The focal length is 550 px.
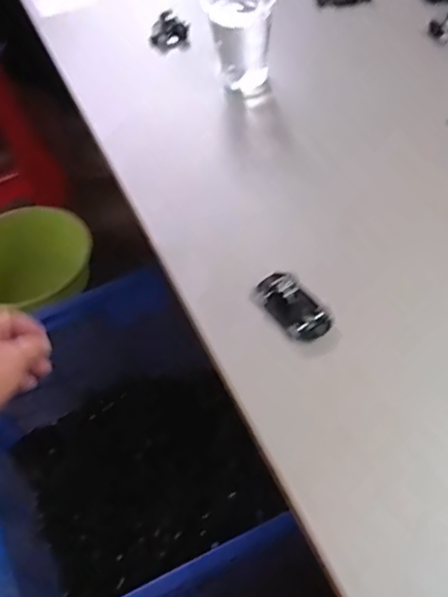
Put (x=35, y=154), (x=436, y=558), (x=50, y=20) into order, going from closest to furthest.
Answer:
(x=436, y=558) → (x=50, y=20) → (x=35, y=154)

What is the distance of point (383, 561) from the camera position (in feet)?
1.094

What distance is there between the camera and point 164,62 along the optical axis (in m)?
0.632

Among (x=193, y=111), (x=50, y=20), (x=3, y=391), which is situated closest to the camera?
(x=3, y=391)

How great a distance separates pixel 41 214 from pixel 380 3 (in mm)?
885

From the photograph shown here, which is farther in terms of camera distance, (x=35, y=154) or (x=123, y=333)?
(x=35, y=154)

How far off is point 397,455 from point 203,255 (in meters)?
0.226

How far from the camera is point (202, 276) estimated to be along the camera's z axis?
0.452 metres

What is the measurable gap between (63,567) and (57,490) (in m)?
0.132

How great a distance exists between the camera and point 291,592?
0.469 m

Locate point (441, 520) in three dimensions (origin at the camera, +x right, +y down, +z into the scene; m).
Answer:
(0.140, 0.142, 0.329)

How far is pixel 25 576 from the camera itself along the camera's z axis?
0.905 meters

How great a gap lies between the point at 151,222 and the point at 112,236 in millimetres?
1091

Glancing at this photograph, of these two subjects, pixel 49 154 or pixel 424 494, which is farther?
pixel 49 154

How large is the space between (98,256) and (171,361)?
641 mm

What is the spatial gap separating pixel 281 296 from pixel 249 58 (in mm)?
268

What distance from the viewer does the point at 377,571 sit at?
1.086ft

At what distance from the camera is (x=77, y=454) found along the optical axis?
0.975 metres

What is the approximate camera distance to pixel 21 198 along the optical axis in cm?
150.8

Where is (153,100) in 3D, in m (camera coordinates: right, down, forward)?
(-0.069, -0.193, 0.592)

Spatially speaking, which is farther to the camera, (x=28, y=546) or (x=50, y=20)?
(x=28, y=546)

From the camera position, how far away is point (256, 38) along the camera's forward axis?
539 millimetres

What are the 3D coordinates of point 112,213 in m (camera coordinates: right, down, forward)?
(-0.288, -0.213, 1.521)
